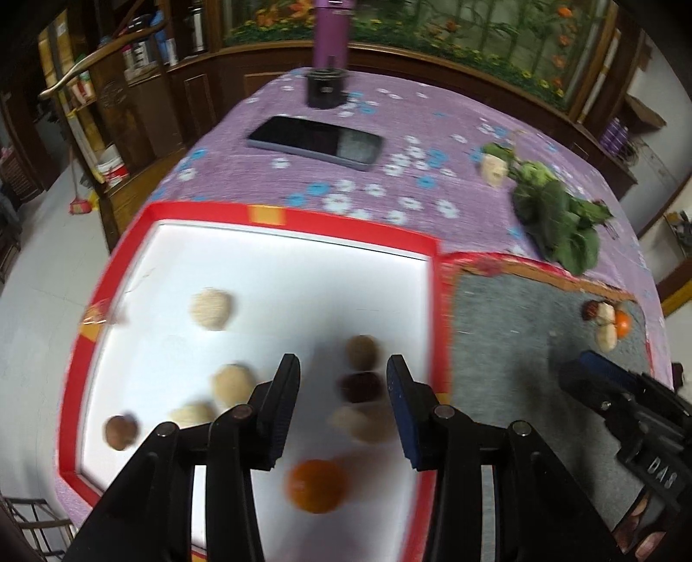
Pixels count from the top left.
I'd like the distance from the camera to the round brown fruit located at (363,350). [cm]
About 16.8 cm from the camera.
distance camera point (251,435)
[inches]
About 2.8 in.
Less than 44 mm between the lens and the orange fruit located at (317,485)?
No.
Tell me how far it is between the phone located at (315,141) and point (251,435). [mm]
Around 300 mm, point to point.
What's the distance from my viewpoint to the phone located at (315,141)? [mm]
Maybe 274 mm.
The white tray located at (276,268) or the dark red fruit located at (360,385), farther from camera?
That would be the white tray.
